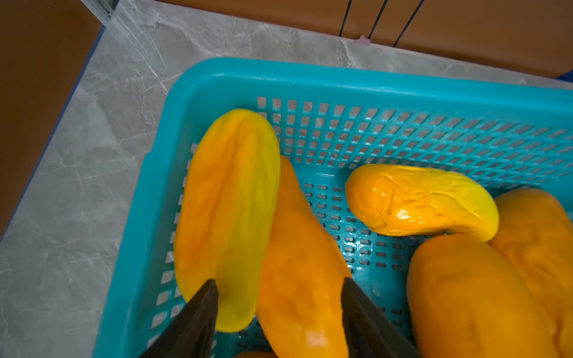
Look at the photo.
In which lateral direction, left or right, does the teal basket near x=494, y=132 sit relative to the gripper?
right
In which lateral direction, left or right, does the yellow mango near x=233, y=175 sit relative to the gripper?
left
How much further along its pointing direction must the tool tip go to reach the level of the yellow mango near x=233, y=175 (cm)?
3.4 cm
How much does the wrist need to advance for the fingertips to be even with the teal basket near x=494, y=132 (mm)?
69 mm
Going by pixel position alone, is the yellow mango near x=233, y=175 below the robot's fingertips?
no
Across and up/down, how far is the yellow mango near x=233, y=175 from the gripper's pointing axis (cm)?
left by 2.5 cm and up by 3.9 cm
